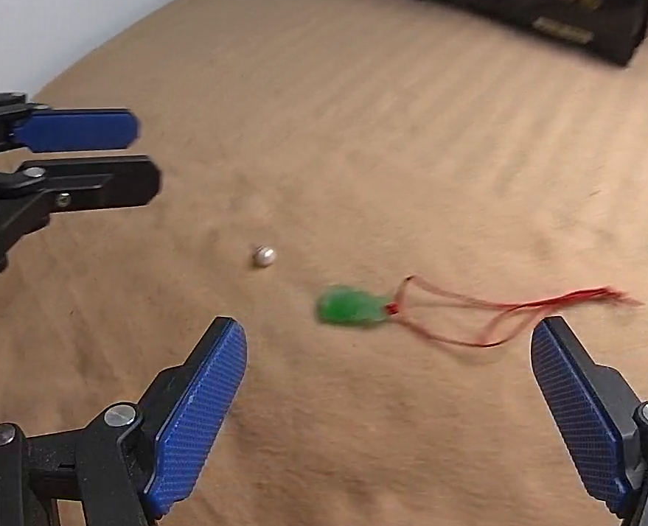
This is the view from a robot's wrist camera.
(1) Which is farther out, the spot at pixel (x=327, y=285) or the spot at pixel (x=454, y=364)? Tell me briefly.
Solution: Looks like the spot at pixel (x=327, y=285).
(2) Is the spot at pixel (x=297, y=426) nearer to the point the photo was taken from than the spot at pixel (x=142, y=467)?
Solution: no
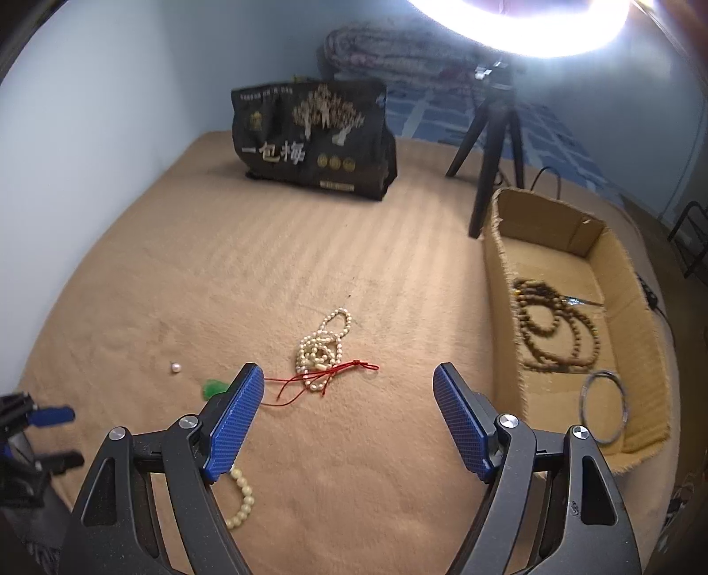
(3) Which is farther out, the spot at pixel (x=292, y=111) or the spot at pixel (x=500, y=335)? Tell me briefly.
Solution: Looks like the spot at pixel (x=292, y=111).
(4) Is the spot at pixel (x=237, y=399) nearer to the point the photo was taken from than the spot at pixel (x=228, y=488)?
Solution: yes
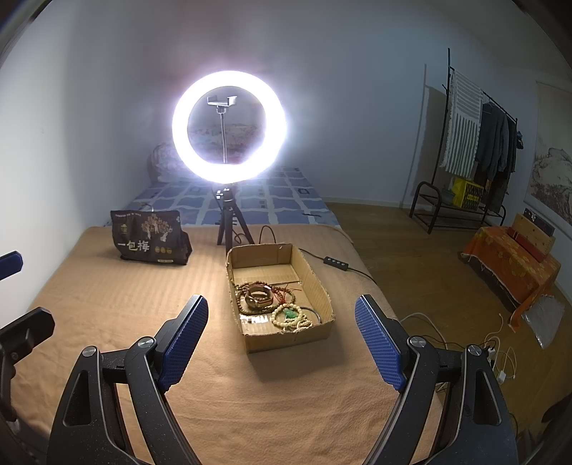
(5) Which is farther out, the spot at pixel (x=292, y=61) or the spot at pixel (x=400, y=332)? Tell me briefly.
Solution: Looks like the spot at pixel (x=292, y=61).
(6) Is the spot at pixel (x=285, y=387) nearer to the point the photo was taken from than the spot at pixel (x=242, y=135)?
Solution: yes
